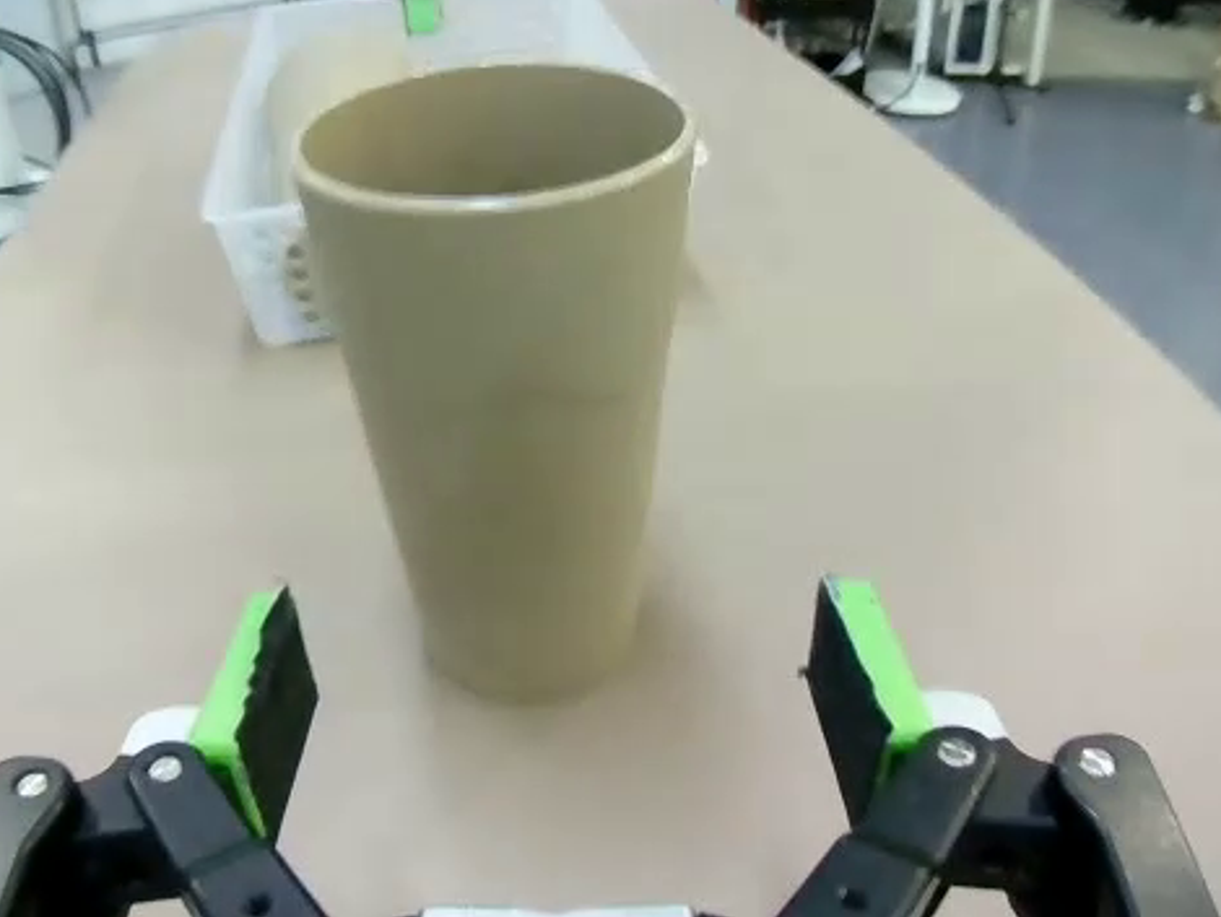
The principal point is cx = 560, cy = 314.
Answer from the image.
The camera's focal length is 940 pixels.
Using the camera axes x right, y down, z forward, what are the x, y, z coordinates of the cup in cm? -1.2, -2.0, 15.9
